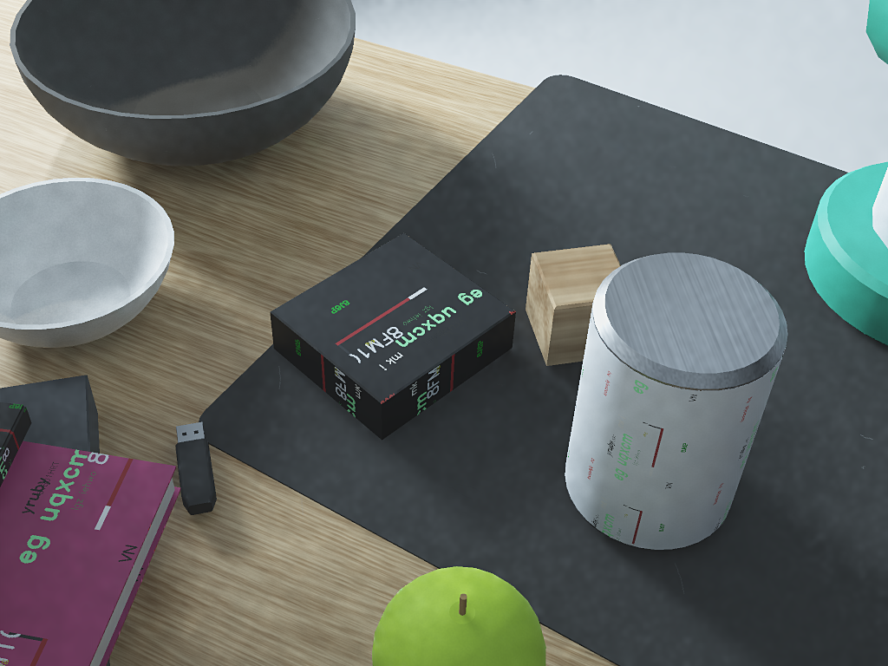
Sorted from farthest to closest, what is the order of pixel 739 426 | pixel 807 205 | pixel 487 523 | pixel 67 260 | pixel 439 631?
1. pixel 807 205
2. pixel 67 260
3. pixel 487 523
4. pixel 739 426
5. pixel 439 631

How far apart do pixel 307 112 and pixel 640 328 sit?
28.3cm

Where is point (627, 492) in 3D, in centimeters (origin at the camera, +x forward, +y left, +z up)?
(46.3, -7.4, -6.4)

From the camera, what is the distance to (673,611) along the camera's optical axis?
0.469 metres

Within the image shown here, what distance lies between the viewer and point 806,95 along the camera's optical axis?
214.5cm

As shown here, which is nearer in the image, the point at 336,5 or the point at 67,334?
the point at 67,334

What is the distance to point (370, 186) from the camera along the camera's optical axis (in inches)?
26.09

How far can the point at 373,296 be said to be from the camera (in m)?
0.557

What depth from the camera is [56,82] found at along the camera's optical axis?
67.8cm

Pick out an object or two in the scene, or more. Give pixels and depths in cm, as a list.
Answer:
- can (670, 397): 41.8 cm
- block (565, 298): 54.0 cm

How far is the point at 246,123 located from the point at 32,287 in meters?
0.139

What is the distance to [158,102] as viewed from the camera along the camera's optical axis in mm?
708

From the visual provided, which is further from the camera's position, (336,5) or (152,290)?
(336,5)

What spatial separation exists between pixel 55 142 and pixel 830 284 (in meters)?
0.449

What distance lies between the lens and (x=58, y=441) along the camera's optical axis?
1.601ft

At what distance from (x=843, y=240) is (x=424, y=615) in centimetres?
31.5

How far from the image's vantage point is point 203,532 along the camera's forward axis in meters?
0.490

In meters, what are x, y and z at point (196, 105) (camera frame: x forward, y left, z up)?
(0.708, 0.153, 0.140)
